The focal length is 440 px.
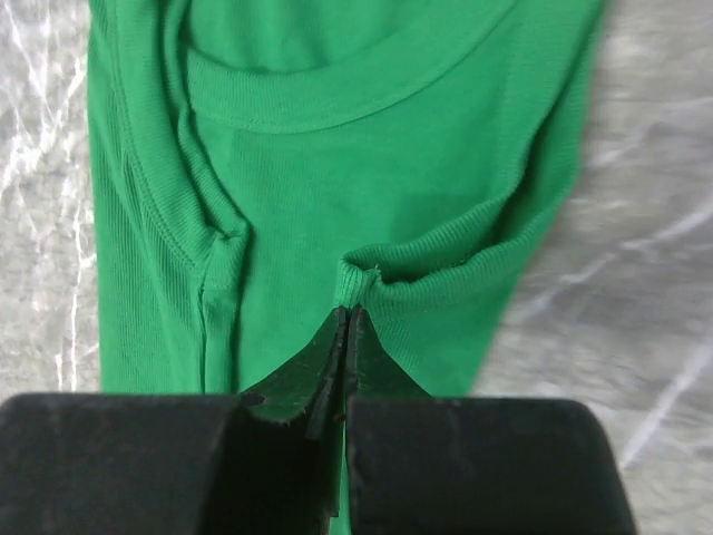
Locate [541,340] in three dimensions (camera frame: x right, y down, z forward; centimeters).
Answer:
(7.2, 3.1, 17.8)

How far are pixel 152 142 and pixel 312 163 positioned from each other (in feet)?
0.247

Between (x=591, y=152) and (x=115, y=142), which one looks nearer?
(x=591, y=152)

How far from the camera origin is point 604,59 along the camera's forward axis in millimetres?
148

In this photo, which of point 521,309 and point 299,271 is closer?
point 521,309

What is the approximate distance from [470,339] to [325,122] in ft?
0.353

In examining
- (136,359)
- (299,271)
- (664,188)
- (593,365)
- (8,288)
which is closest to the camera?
(664,188)

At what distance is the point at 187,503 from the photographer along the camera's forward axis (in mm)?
29

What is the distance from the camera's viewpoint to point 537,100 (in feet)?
0.502

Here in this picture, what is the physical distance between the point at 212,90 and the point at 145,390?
0.547ft

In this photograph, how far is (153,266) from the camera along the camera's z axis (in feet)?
0.705

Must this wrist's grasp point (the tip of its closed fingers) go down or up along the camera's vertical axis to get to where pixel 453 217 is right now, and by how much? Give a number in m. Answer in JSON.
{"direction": "up", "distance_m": 0.037}

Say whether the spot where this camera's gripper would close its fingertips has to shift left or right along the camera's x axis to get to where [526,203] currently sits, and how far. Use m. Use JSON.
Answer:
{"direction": "right", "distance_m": 0.065}

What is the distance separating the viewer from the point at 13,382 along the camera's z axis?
0.303 meters

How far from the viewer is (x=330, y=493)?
0.236 feet

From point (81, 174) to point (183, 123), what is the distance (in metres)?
0.083

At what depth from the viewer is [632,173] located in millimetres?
153

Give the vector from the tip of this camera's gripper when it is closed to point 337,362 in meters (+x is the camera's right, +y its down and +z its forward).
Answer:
(-0.001, 0.003, -0.052)

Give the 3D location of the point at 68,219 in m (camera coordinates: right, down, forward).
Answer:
(-0.169, -0.026, 0.247)

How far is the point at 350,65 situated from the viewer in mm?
171

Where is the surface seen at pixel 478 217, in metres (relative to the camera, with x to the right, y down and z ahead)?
(0.042, -0.017, 0.162)

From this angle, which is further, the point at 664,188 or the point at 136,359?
the point at 136,359

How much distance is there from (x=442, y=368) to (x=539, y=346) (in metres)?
0.041

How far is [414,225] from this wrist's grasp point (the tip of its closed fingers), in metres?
0.053

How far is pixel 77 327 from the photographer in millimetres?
267

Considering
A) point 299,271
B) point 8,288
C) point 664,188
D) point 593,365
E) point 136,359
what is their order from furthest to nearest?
1. point 8,288
2. point 136,359
3. point 299,271
4. point 593,365
5. point 664,188

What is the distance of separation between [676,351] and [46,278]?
330 millimetres
